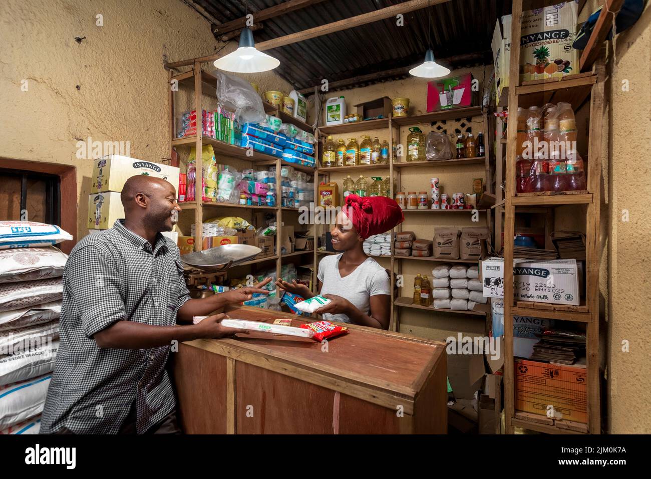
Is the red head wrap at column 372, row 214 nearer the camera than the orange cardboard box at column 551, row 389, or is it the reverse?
orange cardboard box
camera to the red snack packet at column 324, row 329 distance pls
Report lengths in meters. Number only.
1.462
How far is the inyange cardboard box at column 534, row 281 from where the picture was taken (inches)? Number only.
72.3
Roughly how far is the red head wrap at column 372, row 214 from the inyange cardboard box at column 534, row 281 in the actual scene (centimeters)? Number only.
90.5
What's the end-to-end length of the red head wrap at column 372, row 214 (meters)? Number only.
0.376
